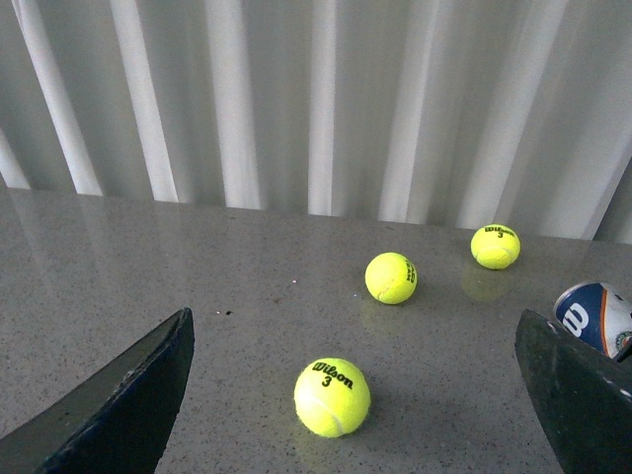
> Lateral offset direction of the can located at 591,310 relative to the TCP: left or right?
Right
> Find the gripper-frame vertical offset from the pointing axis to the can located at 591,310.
19.1 cm down
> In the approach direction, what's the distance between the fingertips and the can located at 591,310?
About 23.4 cm
